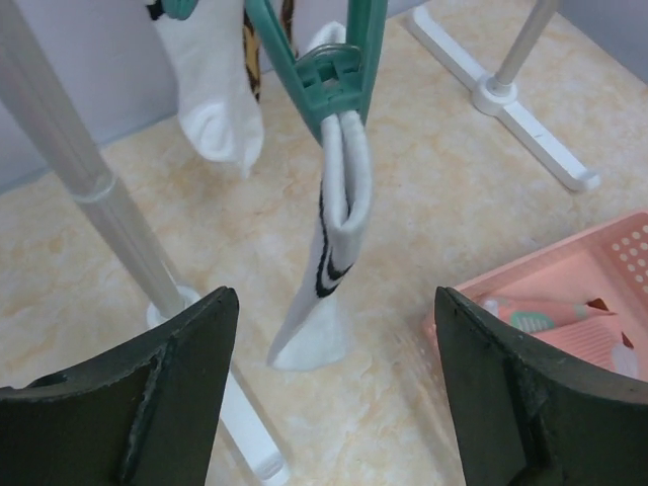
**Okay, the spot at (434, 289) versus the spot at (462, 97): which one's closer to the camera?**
The spot at (434, 289) is nearer the lens.

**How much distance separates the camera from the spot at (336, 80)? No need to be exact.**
It's about 111mm away.

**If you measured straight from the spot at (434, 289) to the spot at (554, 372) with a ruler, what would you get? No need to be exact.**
It comes to 432mm.

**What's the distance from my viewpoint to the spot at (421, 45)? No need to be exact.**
It's roughly 666mm from the lens.

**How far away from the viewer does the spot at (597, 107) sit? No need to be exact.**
Roughly 648mm from the viewpoint.

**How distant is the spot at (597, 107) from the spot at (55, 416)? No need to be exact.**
Estimated: 778mm.

